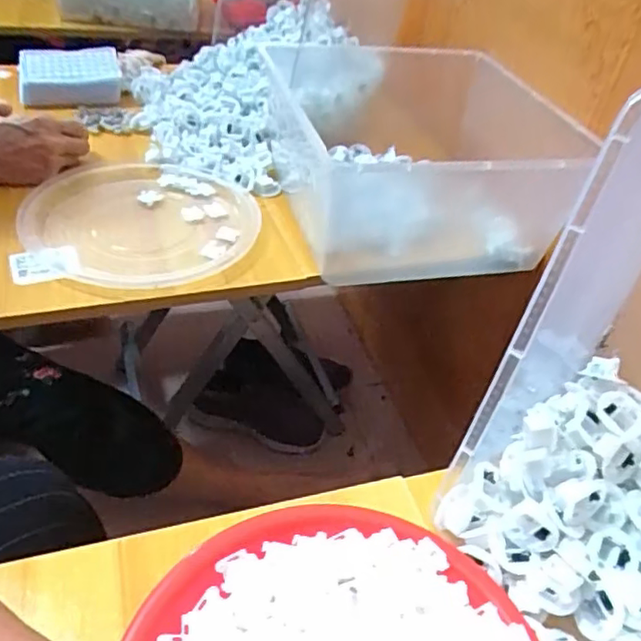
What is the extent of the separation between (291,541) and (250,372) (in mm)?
678

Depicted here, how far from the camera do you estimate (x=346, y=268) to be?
0.63 m

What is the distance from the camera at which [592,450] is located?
406 mm

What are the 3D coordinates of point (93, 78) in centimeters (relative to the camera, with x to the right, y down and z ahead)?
(-29.8, -31.9, 80.7)

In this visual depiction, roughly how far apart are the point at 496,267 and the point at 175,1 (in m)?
0.78

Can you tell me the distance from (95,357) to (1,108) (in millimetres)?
542

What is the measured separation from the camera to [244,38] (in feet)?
2.97

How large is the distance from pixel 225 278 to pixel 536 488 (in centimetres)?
33.9

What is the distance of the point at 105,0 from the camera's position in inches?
41.34

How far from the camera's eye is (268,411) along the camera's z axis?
1068mm

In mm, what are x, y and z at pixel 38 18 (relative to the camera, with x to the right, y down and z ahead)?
(-514, -552, 1121)

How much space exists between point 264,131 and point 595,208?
544mm

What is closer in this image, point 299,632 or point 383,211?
point 299,632

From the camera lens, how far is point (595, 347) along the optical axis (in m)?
0.44

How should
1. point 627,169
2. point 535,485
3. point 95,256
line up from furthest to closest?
point 95,256, point 535,485, point 627,169

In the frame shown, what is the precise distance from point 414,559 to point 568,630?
9.7 cm

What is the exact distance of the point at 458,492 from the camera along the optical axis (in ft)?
1.30

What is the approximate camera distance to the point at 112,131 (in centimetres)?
78.3

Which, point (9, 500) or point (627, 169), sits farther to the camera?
point (9, 500)

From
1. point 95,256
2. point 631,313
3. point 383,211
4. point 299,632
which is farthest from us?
point 383,211

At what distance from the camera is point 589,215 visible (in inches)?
12.14

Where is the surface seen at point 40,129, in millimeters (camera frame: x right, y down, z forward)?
(-296, -202, 649)

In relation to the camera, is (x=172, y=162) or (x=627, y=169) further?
(x=172, y=162)
